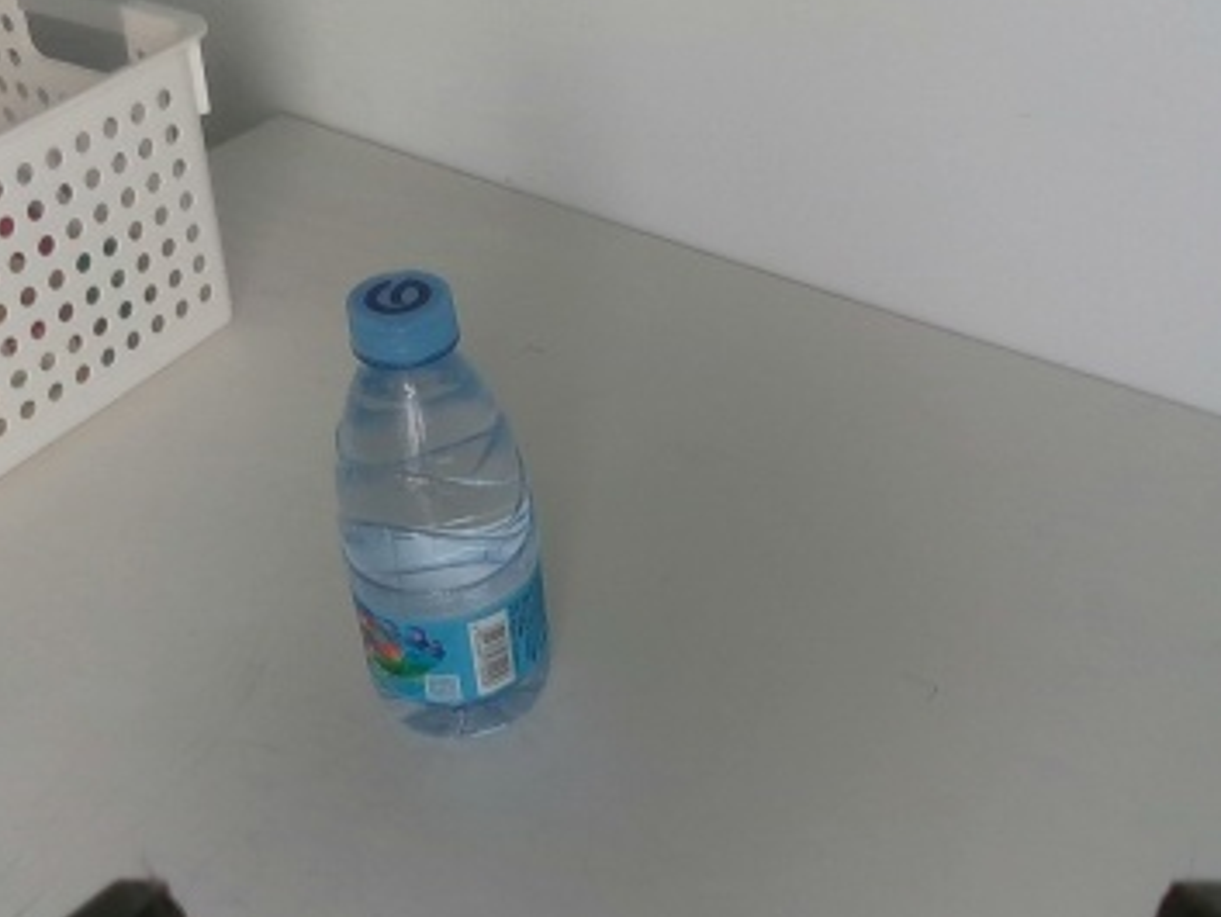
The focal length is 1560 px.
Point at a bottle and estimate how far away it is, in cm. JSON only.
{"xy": [430, 468], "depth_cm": 46.8}
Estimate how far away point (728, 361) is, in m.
0.718
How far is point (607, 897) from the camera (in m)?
0.484
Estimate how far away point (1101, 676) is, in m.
0.545
